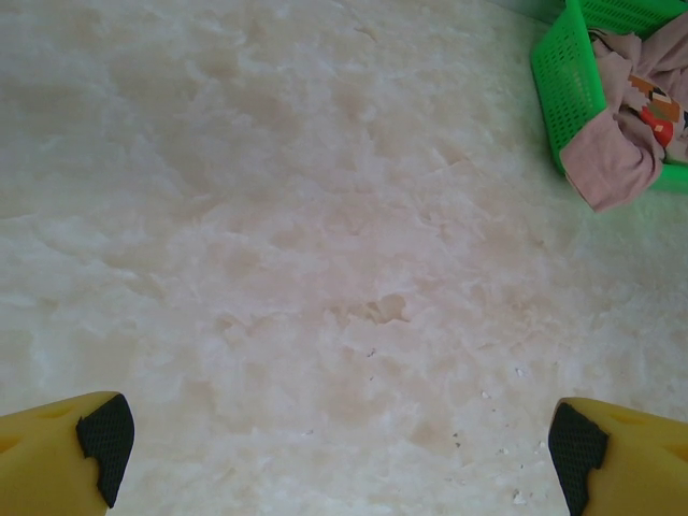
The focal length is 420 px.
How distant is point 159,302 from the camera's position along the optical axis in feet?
1.050

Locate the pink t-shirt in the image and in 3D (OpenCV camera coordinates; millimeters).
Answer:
[624, 151], at (292, -112, 426)

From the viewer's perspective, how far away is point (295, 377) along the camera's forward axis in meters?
0.343

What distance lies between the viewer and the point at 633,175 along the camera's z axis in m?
0.434

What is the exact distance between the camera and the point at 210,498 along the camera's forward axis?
0.982 ft

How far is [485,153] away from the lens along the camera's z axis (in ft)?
1.609

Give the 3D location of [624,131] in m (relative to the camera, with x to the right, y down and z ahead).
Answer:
(0.339, -0.153, 0.494)

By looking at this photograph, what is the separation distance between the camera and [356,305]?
1.246 feet

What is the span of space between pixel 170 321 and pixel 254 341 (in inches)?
2.58

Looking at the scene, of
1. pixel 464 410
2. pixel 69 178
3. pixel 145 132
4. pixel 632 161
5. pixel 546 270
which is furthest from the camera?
pixel 546 270

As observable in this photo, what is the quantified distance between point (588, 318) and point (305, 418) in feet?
1.159

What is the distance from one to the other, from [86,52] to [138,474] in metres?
0.334

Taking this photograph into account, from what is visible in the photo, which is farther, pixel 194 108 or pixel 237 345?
pixel 194 108

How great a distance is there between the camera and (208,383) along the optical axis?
1.043ft

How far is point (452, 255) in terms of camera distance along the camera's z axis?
0.434 m

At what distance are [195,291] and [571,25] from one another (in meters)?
0.502

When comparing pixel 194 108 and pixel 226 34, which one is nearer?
pixel 194 108

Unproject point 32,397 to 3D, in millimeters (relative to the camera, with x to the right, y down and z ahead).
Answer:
(-201, 90, 277)
